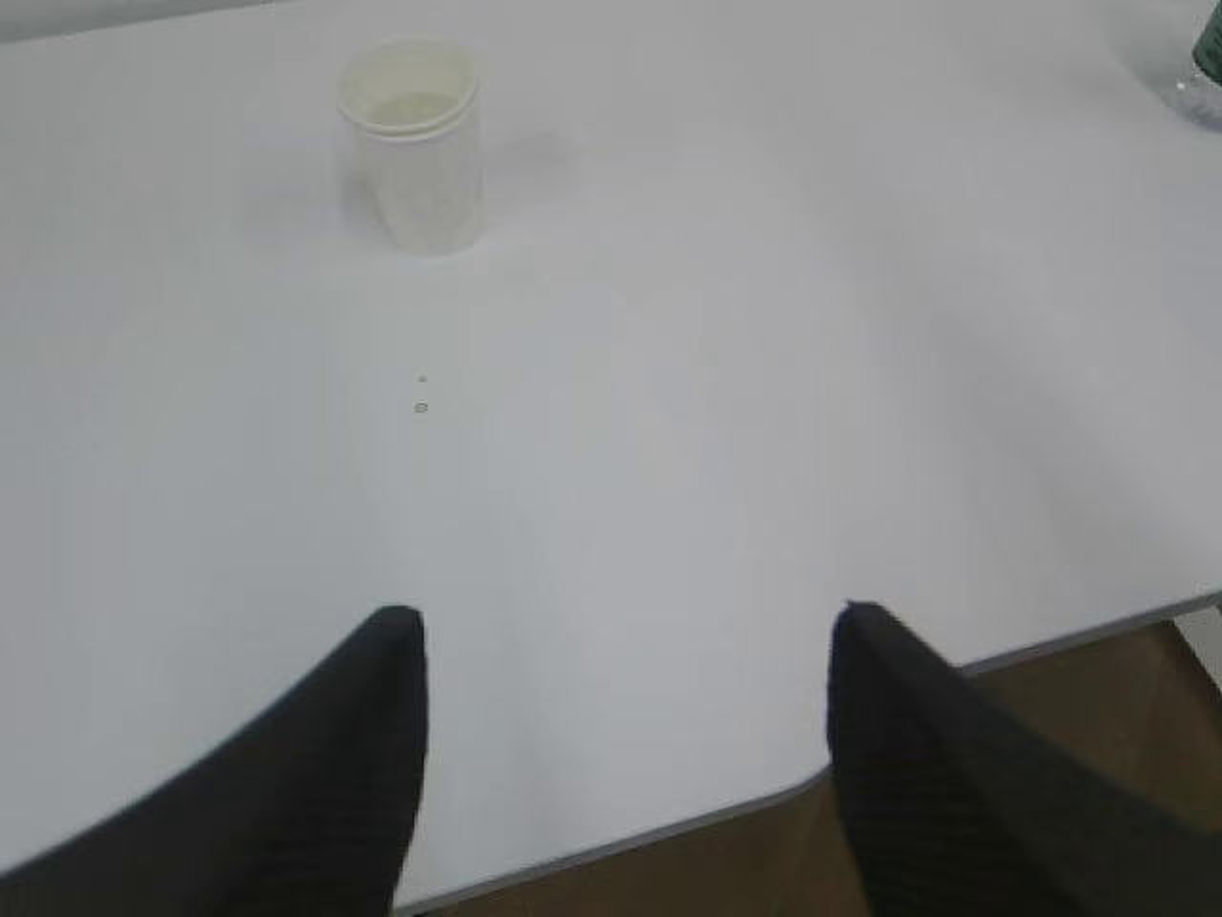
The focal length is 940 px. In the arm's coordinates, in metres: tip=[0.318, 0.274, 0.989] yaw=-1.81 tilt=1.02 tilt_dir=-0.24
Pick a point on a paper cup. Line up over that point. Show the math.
Paper cup: pixel (409, 94)
Going straight down, the gripper lands: below the image
Offset right in the image: about -0.112 m
Offset up in the image: about 0.391 m
Image right, in the arm's axes = (cos(yaw), sin(yaw)) = (cos(-1.81), sin(-1.81)) = (-0.237, -0.972)
Image up, in the arm's axes = (-sin(yaw), cos(yaw)) = (0.972, -0.237)
Move = offset right * image right + offset up * image up = -0.112 * (-0.237, -0.972) + 0.391 * (0.972, -0.237) = (0.407, 0.016) m
New position = tip + move = (0.318, 0.274) + (0.407, 0.016) = (0.725, 0.290) m
Distance to move = sqrt(0.407^2 + 0.016^2) = 0.407 m
Lined up already (within 0.02 m)? 0.407 >= 0.02, so no
